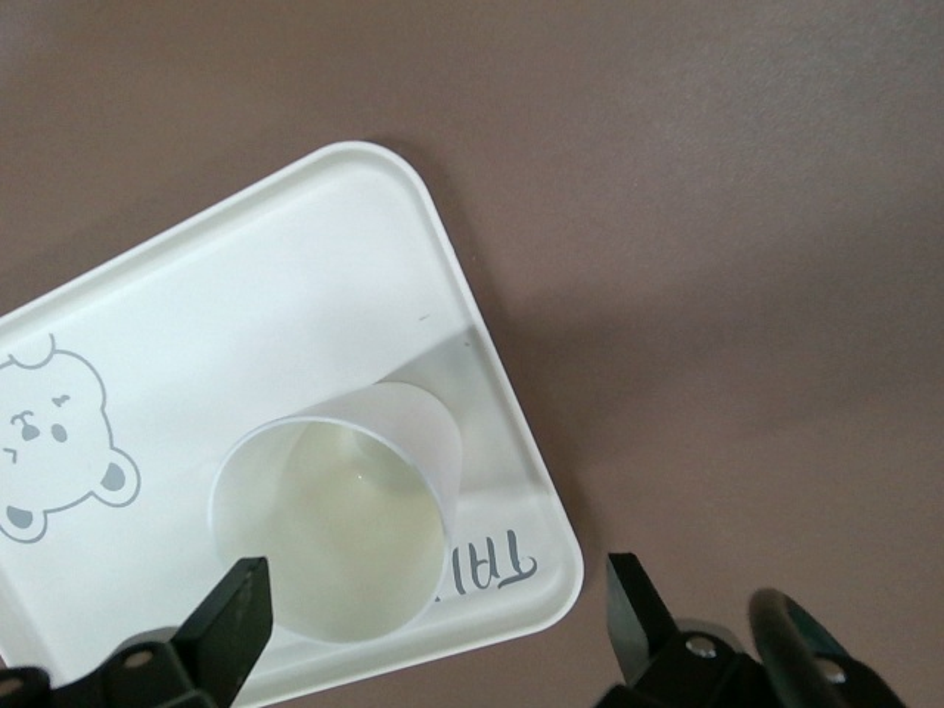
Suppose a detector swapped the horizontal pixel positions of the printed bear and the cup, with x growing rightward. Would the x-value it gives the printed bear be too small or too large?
too large
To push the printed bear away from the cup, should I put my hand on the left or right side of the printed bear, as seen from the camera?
right
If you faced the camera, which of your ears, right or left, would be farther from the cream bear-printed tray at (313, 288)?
left
